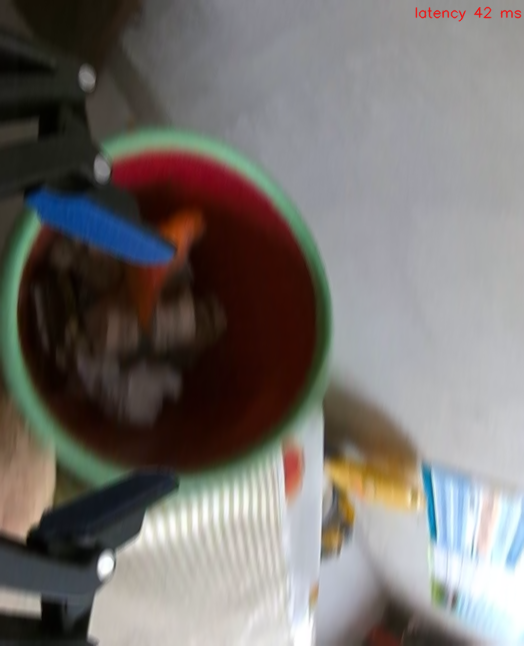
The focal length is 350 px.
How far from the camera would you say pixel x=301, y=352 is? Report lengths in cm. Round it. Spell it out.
Twenty-nine centimetres.
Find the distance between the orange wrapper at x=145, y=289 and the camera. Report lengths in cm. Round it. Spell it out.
Twenty-eight centimetres.
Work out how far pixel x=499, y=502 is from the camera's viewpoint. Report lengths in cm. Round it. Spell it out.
Forty-nine centimetres.
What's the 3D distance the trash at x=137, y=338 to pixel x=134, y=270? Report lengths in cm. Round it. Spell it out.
Six centimetres.
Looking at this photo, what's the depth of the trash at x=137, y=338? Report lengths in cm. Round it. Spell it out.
Twenty-nine centimetres.
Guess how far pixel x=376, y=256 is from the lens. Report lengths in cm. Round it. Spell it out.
Forty-five centimetres.
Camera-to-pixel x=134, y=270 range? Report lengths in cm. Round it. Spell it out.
Twenty-nine centimetres.
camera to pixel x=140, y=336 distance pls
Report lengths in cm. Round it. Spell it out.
Thirty centimetres.
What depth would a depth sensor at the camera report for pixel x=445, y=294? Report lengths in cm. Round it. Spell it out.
Forty centimetres.
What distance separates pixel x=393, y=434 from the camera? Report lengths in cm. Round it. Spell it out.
Sixty-four centimetres.
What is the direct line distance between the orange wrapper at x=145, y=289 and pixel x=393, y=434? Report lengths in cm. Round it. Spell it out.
Fifty-seven centimetres.
